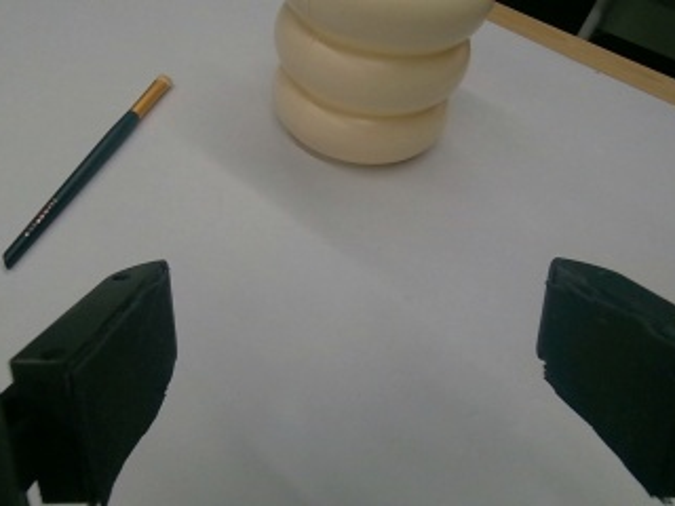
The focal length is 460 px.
[request] Judge whether the spot at column 245, row 477 lies more than 0.1 m away from the camera.
A. Yes
B. No
[reply] A
[request] the depth at the spot at column 572, row 47?
A. 0.439 m
B. 0.913 m
[reply] A
[request] Of the two, the spot at column 602, row 348 and the spot at column 625, row 184, which one is farther back?
A. the spot at column 602, row 348
B. the spot at column 625, row 184
[reply] B
[request] Tell me how far into the scene the spot at column 123, row 323 sits, measured from the camera.
A. 0.072 m
B. 0.031 m
C. 0.047 m
D. 0.020 m
[reply] A
[request] Range to the spot at column 507, row 287?
A. 0.222 m
B. 0.438 m
[reply] A
[request] Give me the range from the camera to the spot at column 505, row 142.
A. 0.432 m
B. 0.294 m
[reply] B
